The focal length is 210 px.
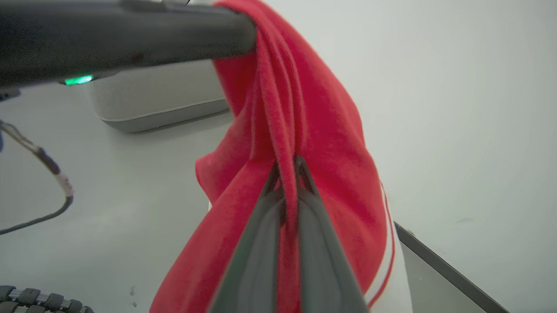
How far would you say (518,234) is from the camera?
0.355 metres
